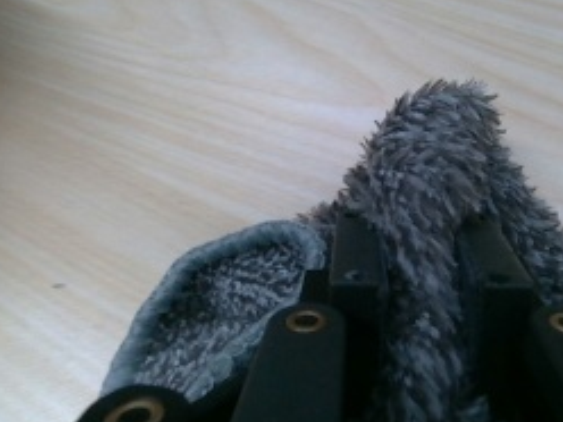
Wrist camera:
dist point [437, 14] to point [196, 307] (mm):
119
point [391, 30] distance to camera (mm):
154
more distant: point [144, 266] or point [343, 10]:
point [343, 10]
point [137, 125] z-depth (mm):
157
